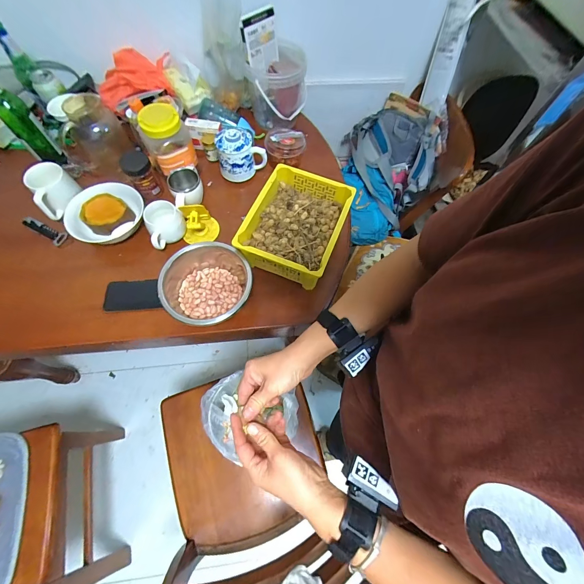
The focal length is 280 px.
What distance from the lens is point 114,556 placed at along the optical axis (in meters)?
0.97

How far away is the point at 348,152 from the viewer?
118.7cm

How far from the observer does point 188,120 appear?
797mm

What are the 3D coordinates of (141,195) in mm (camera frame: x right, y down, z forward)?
(-395, -253, 737)

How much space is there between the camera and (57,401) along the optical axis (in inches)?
47.00

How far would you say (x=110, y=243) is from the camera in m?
0.70

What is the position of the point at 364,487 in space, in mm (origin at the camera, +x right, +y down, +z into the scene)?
(89, 240, 345)

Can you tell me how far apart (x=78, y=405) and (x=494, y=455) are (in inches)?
59.48

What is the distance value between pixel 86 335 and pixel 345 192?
69.0 cm

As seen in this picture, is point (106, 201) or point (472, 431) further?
point (106, 201)

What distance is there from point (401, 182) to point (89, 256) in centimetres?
103.7

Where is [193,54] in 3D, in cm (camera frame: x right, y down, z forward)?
(-27.9, -67.4, 79.6)

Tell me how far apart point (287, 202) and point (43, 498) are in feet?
3.40

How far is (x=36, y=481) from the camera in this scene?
30.19 inches

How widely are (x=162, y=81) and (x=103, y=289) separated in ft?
1.97

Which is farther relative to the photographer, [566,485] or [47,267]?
[47,267]

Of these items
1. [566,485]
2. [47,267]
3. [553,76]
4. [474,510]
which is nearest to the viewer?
[566,485]

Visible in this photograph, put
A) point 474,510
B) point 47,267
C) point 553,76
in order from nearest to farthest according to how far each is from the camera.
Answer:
point 474,510
point 47,267
point 553,76

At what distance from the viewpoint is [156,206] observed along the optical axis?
66.7cm

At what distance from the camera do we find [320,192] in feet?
2.46

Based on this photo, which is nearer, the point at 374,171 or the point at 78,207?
the point at 78,207

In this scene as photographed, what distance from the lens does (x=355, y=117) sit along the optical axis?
3.510 feet

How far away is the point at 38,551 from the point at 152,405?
0.57 meters
